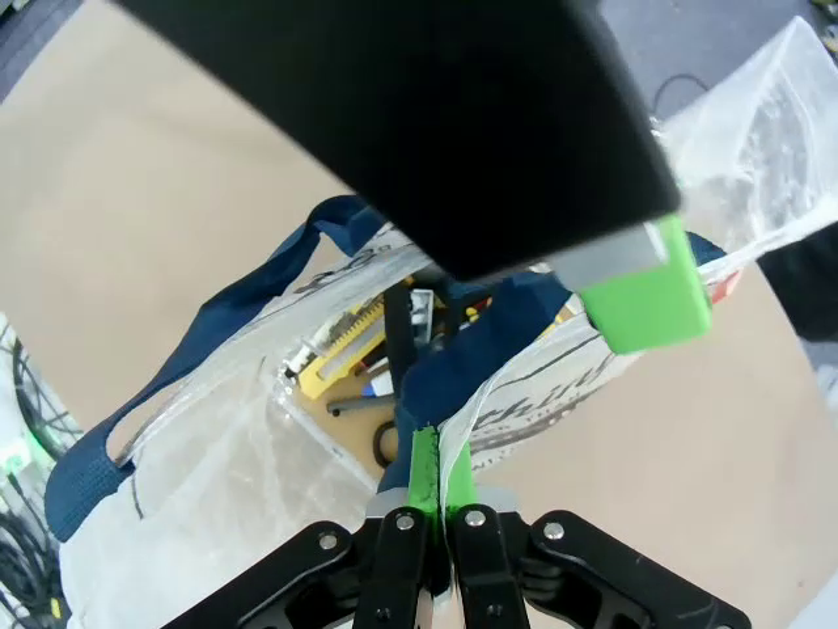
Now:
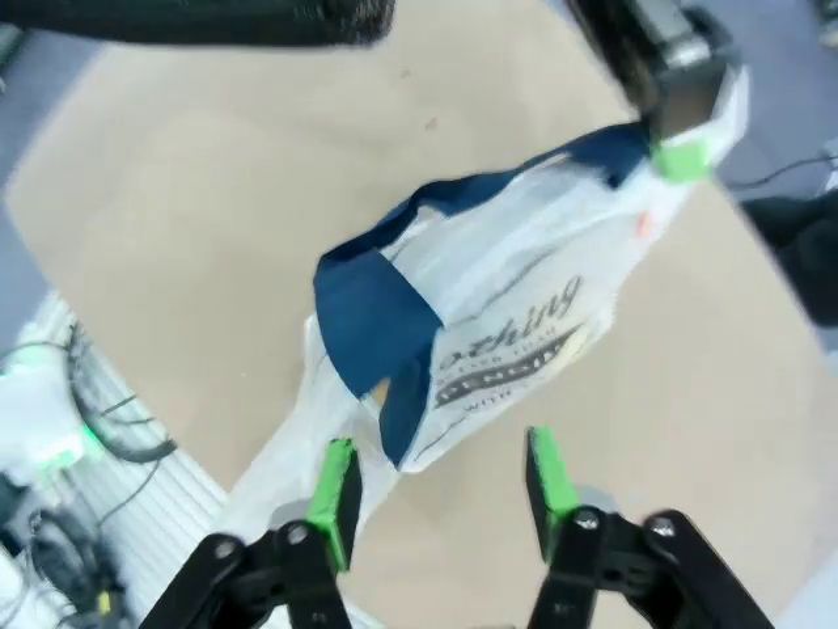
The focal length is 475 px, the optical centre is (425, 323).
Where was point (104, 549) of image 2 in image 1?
[52, 556]
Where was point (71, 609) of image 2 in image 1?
[24, 612]
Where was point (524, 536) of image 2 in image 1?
hidden
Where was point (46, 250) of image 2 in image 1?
out of view
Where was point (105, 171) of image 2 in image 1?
[42, 168]
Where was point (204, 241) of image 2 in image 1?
[133, 248]
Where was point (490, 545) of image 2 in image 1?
hidden
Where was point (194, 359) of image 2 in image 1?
[121, 375]
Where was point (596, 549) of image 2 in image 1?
on the gripper
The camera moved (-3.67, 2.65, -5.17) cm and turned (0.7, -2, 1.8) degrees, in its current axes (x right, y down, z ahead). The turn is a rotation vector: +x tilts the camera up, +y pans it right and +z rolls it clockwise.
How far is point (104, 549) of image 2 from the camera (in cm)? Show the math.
Same point in image 1: (52, 556)
Lens distortion: too large to triangulate
Depth by eye ≈ 57.8 cm
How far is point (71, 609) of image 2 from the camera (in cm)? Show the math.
Same point in image 1: (24, 612)
Lens distortion: too large to triangulate
Depth by eye ≈ 54.6 cm
